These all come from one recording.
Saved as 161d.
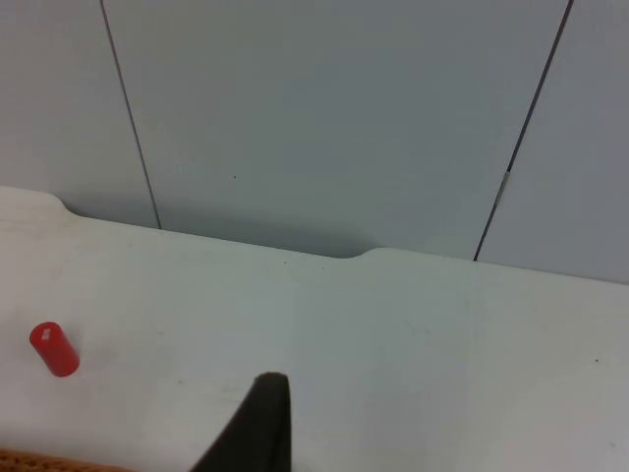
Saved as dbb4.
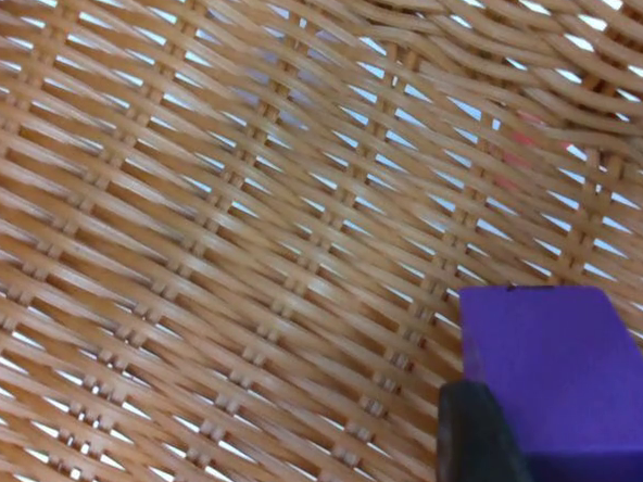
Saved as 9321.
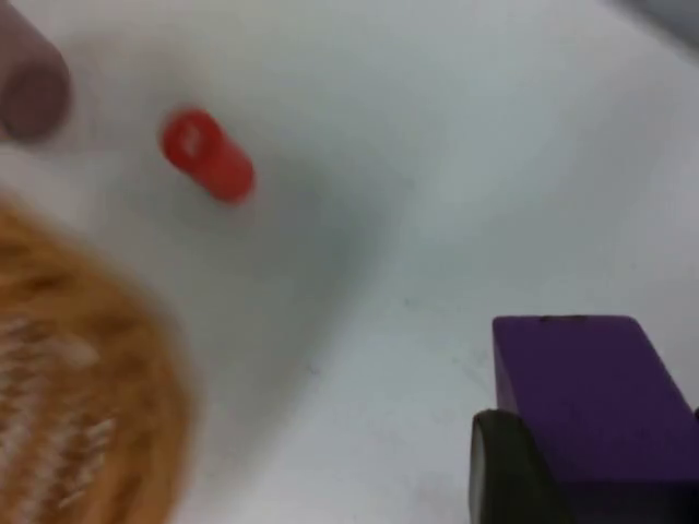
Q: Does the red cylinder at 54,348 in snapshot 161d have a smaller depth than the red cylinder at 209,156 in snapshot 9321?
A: no
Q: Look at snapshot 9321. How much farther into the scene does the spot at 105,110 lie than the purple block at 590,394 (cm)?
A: roughly 28.2 cm
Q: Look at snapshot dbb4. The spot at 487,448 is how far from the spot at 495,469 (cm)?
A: roughly 0.6 cm
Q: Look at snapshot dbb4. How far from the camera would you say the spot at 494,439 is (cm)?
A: roughly 9.3 cm
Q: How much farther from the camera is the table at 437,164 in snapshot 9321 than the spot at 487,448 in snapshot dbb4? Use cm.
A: 30.8 cm
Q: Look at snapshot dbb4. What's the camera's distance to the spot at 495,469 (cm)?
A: roughly 8.4 cm
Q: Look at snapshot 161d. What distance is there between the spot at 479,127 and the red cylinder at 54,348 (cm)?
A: roughly 46.4 cm
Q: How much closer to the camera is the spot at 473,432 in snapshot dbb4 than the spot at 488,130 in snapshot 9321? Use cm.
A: 30.4 cm
